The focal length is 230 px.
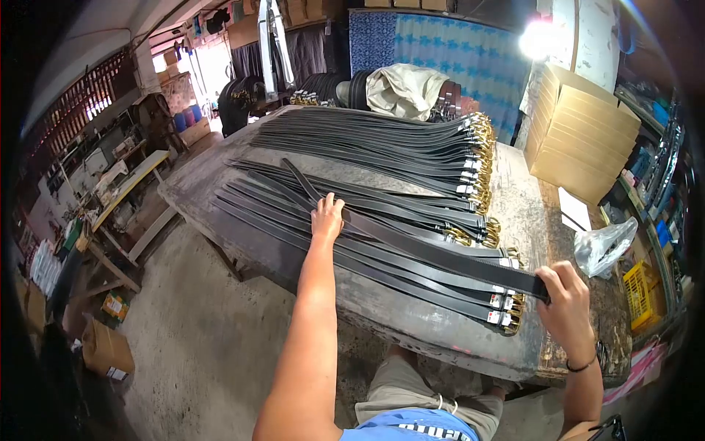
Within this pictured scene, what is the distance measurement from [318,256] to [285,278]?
0.20 meters

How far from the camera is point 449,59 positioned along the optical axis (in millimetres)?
1739

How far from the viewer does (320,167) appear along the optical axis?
3.139ft

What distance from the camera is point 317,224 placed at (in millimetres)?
568

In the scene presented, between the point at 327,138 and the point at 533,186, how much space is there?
1060 mm

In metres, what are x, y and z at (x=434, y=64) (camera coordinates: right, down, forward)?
(0.792, -1.595, 1.728)

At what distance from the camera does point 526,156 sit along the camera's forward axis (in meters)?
0.96

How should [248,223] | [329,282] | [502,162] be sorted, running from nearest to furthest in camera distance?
[329,282], [248,223], [502,162]

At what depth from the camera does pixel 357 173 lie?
91.7 centimetres

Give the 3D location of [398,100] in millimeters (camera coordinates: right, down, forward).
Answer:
(280, -791, 1265)

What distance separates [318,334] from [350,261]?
0.33 metres

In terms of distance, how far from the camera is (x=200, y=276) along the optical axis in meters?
1.44

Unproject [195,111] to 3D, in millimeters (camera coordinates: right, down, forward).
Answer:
(-3148, -2241, 3203)

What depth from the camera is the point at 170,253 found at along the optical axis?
1.50 metres

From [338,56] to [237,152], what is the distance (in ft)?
6.81

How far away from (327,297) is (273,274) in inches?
11.25

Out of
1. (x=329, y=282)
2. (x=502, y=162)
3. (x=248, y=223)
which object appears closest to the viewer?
(x=329, y=282)

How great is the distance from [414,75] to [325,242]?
4.063 ft

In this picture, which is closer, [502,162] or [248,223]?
[248,223]

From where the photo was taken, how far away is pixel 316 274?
0.42m

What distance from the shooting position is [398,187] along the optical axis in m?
0.85
